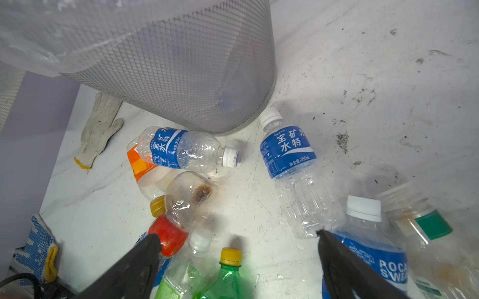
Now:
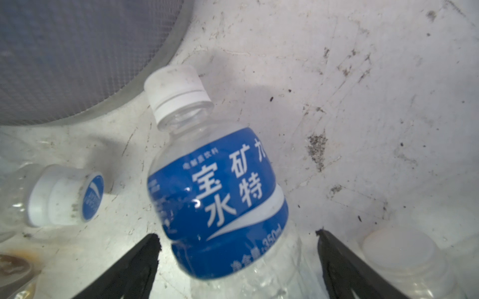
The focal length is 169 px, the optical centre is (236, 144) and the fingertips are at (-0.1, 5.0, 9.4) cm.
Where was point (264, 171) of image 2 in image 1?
[302, 138]
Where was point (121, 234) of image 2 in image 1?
[243, 180]
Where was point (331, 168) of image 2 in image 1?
[352, 151]
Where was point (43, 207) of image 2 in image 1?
[226, 156]
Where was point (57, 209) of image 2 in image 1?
[230, 158]
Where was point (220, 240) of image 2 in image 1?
[285, 156]
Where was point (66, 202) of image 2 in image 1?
[232, 156]
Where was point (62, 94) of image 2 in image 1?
[227, 121]
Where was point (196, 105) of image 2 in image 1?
[277, 120]
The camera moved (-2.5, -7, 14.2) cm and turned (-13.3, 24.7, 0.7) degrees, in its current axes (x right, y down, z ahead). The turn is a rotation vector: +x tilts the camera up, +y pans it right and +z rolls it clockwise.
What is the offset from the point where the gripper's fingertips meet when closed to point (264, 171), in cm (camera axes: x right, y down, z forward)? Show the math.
In image 1: (302, 138)
Lens distortion: small
Without the rotation = (302, 138) rotated by (13.3, -24.7, -0.7) degrees = (226, 99)
Shift in y = 99 - 171 = -72 px
Pixels from centre = 99 - 144 = -45 px
Depth = (focal length * move down - pixels from centre * move ahead) / shift = (169 * (-7) - (-45) * 14.2) / (-72) = (-1183 - (-639)) / (-72) = -544 / (-72) = 7.6 cm
Right of the camera = (x - centre x) * depth / focal length = (264 - 236) * 7.6 / 169 = 1.3 cm
Down from the camera = (y - centre y) * depth / focal length = (171 - 144) * 7.6 / 169 = 1.2 cm
From the fingertips = (right, down, depth) - fingertips = (1.3, 1.2, 7.6) - (-0.1, 5.0, 9.4) = (1.4, -3.8, -1.8) cm
Would the fingertips close on that exact spot? no
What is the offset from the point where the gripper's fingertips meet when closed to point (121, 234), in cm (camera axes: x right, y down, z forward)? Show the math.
In image 1: (243, 180)
Lens distortion: small
Without the rotation = (243, 180) rotated by (13.3, -24.7, -0.7) degrees = (167, 141)
Shift in y = 141 - 234 = -93 px
Pixels from centre = 141 - 144 = -3 px
Depth = (focal length * move down - pixels from centre * move ahead) / shift = (169 * (-7) - (-3) * 14.2) / (-93) = (-1183 - (-42.6)) / (-93) = -1140.4 / (-93) = 12.3 cm
Right of the camera ~ -8.4 cm
Down from the camera ~ 6.2 cm
From the fingertips = (right, down, depth) - fingertips = (-8.4, 6.2, 12.3) - (-0.1, 5.0, 9.4) = (-8.3, 1.2, 2.9) cm
Would the fingertips close on that exact spot? no
